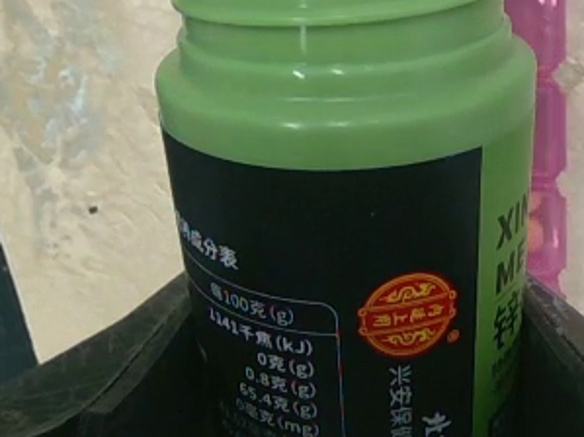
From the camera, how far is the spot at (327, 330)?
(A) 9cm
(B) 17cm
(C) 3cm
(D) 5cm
(A) 9cm

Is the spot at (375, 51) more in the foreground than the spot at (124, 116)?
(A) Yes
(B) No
(A) Yes

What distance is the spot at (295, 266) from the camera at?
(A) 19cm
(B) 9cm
(B) 9cm

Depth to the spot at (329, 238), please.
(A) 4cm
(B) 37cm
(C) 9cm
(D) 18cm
(C) 9cm

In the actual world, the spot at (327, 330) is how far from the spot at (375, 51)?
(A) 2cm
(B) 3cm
(B) 3cm

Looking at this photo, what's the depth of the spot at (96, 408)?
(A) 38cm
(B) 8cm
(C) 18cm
(B) 8cm

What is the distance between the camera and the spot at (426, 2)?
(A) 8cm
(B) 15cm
(A) 8cm

